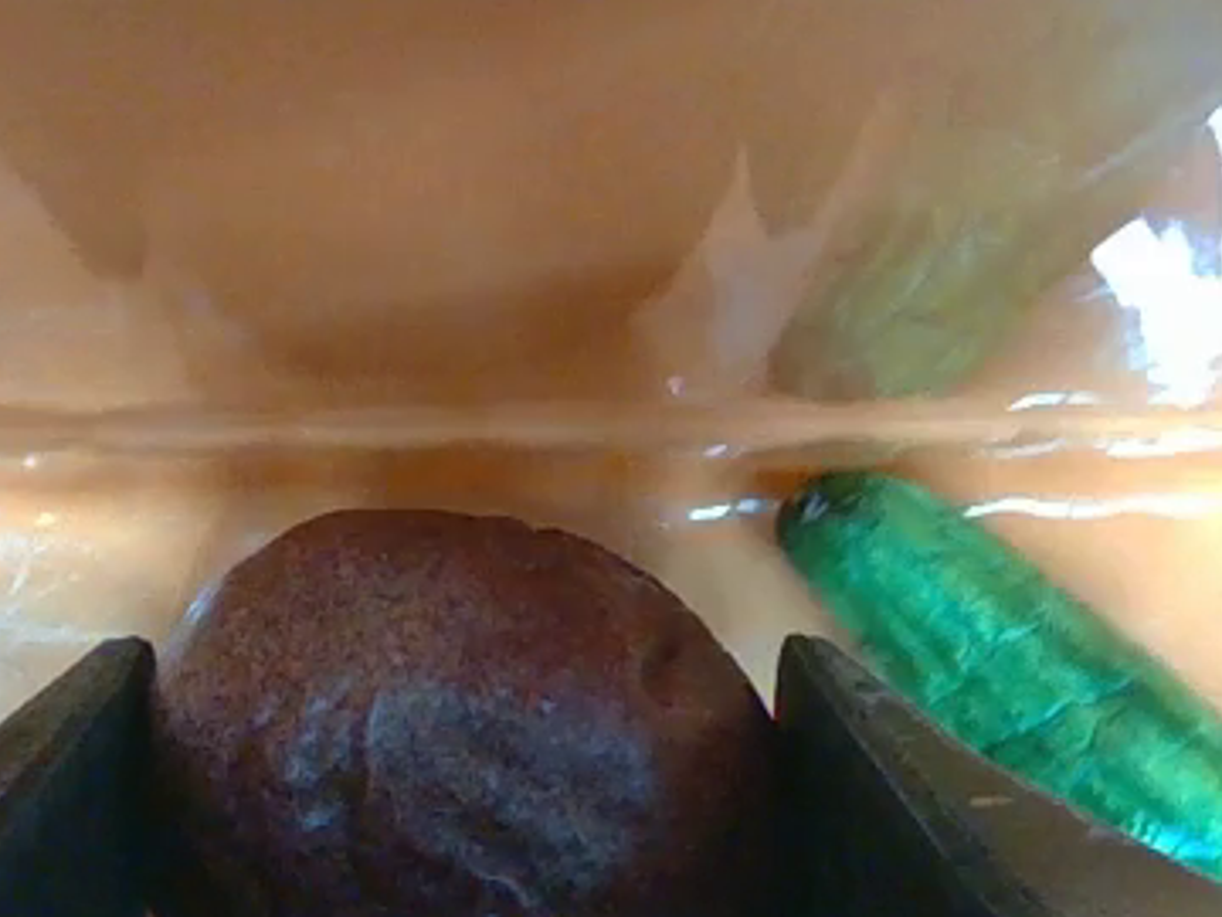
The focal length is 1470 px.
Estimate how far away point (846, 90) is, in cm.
17.2
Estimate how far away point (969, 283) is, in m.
0.172
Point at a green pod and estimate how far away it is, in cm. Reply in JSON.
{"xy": [1033, 680], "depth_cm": 14.9}
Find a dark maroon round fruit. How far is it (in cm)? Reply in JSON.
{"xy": [473, 898], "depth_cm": 11.5}
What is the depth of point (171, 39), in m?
0.169
